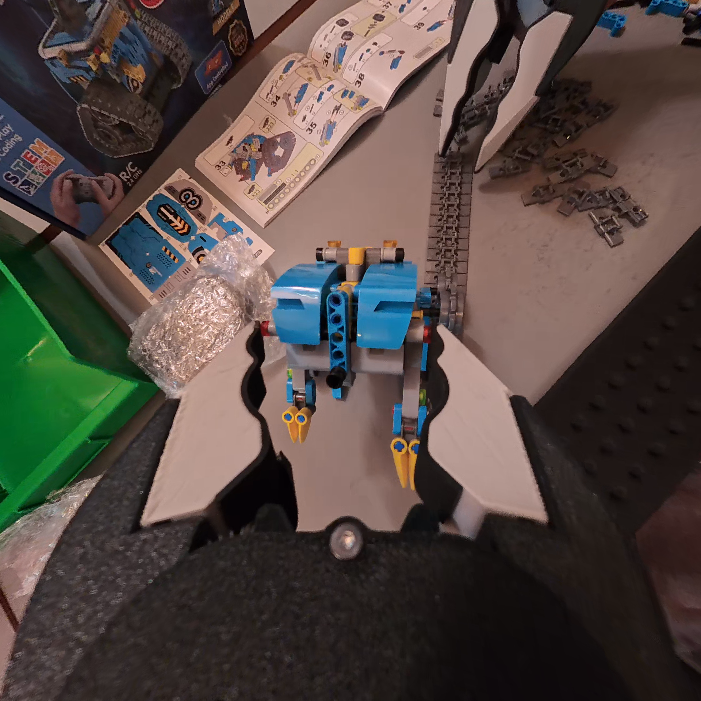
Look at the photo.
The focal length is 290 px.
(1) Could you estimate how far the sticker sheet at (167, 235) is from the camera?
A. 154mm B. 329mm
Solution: B.
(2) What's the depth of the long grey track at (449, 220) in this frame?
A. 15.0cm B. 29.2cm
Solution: B.
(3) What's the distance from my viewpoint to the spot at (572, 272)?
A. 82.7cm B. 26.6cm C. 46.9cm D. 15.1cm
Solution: B.
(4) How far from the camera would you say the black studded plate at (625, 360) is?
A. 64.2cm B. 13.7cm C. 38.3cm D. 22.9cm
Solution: D.
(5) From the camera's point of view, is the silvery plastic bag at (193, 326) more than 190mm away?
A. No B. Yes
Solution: B.
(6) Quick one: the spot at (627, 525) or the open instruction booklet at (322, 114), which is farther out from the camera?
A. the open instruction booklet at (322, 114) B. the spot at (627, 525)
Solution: A.
